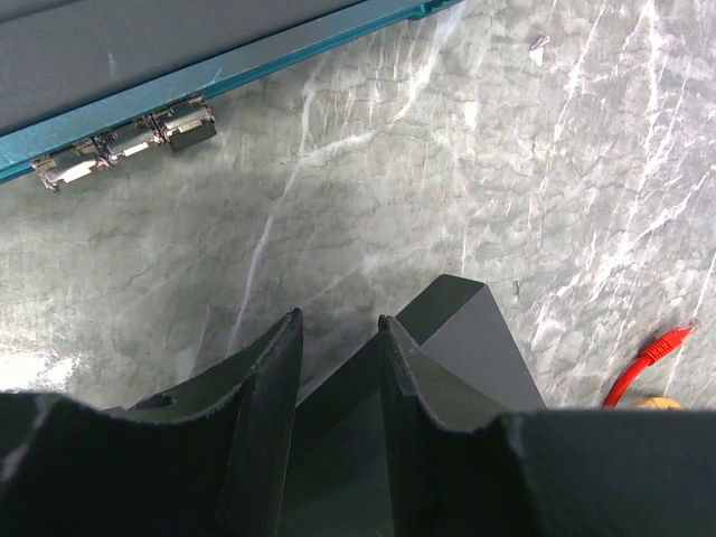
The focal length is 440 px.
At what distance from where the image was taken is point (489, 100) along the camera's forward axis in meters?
0.181

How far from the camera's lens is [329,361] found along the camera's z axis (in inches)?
6.39

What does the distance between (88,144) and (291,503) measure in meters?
0.124

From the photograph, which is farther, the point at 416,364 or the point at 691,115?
the point at 691,115

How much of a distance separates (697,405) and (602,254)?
0.173 meters

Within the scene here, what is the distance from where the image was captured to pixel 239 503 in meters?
0.076

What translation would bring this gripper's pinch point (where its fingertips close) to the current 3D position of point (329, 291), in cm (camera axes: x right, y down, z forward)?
(-0.4, -1.0, 0.9)

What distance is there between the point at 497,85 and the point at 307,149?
0.091 m

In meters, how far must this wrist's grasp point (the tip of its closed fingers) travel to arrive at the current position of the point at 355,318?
0.017

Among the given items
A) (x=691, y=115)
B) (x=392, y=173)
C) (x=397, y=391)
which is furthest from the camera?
(x=691, y=115)

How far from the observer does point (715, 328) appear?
0.307 m

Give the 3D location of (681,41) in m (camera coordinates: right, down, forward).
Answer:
(0.180, -0.127, 0.241)

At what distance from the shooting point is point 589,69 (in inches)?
8.18

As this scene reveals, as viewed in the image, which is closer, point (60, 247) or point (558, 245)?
point (60, 247)

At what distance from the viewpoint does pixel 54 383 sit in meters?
0.121

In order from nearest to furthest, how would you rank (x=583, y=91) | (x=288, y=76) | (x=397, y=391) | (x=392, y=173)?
(x=397, y=391) < (x=288, y=76) < (x=392, y=173) < (x=583, y=91)

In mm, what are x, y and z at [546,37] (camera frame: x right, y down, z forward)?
(84, -103, 191)

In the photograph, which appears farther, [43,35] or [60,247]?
[60,247]

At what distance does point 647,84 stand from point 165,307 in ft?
0.852

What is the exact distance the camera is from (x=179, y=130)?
109mm

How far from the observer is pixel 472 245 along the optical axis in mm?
188

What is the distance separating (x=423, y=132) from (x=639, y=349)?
20.2cm

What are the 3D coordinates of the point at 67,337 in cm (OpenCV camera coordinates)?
(-8.1, 1.8, 12.1)

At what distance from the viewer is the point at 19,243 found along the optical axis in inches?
4.46

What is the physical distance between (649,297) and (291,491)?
0.775 feet

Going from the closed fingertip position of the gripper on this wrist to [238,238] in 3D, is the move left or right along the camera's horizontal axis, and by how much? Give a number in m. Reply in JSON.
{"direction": "left", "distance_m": 0.032}

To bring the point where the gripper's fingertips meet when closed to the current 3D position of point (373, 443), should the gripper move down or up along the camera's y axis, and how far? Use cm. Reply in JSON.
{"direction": "down", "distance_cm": 4.4}
